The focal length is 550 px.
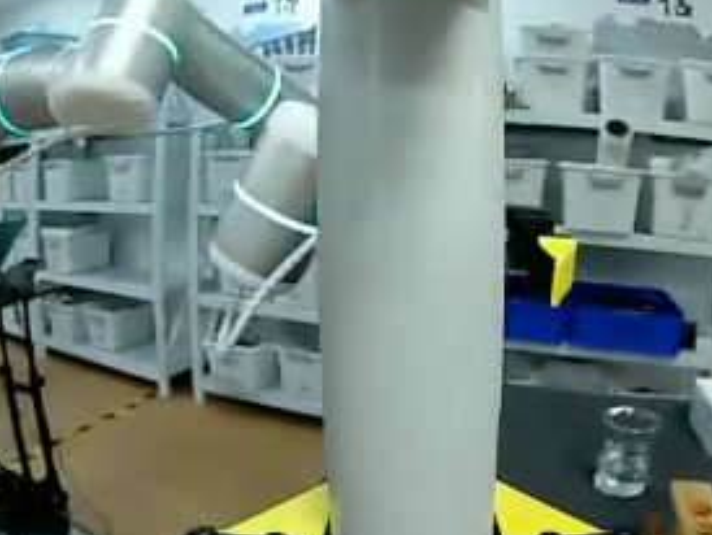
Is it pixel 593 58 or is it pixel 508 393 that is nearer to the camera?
pixel 508 393

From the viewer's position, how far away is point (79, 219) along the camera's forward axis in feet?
11.017

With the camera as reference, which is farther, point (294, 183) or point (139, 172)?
point (139, 172)

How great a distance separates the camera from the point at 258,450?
2.163 metres

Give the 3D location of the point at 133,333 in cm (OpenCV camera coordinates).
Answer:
(-130.3, 37.2, 300.7)

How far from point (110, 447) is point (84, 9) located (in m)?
3.111

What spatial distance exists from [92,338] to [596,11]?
10.533 feet

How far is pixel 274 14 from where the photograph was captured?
2.781 m

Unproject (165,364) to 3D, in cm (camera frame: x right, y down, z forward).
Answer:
(-98.9, 48.8, 267.4)

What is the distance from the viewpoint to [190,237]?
98.29 inches

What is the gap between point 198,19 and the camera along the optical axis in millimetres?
614

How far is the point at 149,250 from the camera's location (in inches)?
127.57

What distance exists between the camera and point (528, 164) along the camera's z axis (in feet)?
6.218

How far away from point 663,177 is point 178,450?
214.9 centimetres

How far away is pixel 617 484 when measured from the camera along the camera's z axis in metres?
0.494

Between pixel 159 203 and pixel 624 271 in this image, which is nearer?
pixel 624 271

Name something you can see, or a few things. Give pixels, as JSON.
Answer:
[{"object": "glass beaker", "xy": [627, 450]}, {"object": "pipette", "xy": [411, 279]}]

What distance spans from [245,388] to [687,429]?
81.51 inches
